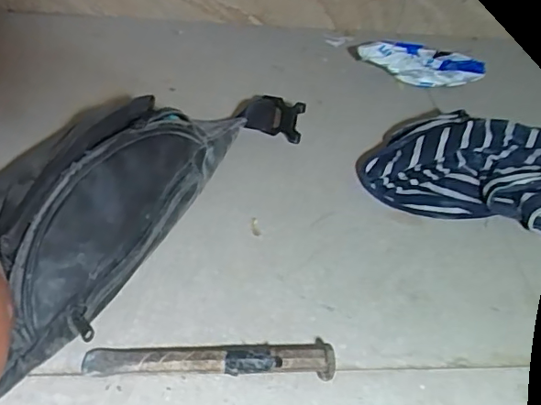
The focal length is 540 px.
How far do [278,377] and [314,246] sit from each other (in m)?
0.15

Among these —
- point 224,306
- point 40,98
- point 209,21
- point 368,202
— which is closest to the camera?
point 224,306

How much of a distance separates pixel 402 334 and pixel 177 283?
0.20m

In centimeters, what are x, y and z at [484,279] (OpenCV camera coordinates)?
(20.1, 7.2, 50.4)

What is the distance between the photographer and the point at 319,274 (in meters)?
0.50

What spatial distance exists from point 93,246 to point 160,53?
1.579 ft

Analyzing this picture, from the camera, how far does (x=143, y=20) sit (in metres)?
0.85

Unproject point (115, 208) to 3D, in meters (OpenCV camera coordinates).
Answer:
(-0.123, 0.005, 0.425)

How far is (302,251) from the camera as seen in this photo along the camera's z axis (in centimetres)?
51.3

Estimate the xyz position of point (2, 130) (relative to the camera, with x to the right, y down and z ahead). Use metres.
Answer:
(-0.299, -0.080, 0.598)

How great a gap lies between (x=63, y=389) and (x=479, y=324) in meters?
0.34

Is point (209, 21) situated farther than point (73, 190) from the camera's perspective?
Yes

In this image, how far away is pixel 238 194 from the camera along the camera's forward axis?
0.57 metres

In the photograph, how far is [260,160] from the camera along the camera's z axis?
616 millimetres

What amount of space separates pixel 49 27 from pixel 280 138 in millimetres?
427

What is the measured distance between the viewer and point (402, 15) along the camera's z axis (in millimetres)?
866

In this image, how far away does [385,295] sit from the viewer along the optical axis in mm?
476

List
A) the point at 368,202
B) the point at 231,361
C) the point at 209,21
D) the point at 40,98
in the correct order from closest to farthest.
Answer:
the point at 231,361 → the point at 368,202 → the point at 40,98 → the point at 209,21

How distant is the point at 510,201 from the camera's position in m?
0.56

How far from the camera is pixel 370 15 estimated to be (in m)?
0.90

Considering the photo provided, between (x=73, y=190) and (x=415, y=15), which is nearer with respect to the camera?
(x=73, y=190)

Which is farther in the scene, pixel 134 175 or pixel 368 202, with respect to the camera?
pixel 368 202

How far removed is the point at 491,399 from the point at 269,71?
521 mm
